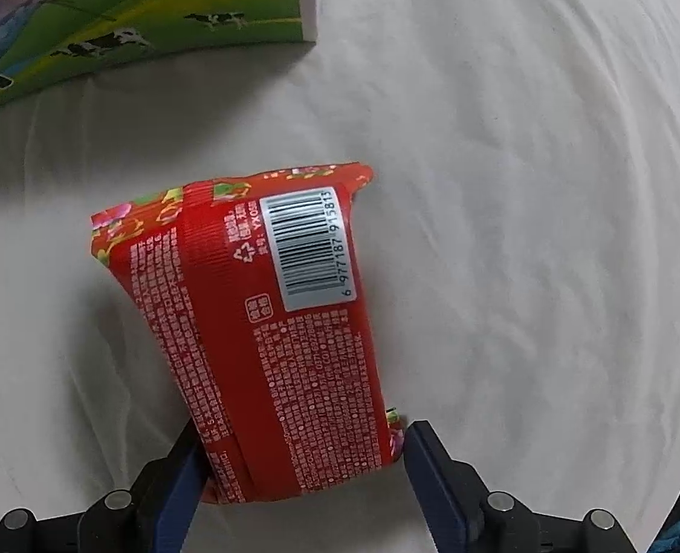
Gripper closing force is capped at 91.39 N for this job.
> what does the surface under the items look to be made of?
It looks like pale woven fabric, with soft creases running through it.
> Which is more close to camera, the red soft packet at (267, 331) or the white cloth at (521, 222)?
red soft packet
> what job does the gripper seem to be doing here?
It seems to be picking up or putting down a packaged item on a cloth-covered surface.
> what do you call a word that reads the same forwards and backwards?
It's called a palindrome.
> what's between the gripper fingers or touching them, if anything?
lower end of a red packet
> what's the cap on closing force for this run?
The closing force is capped at 91.39 N.
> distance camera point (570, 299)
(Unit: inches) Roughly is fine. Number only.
5
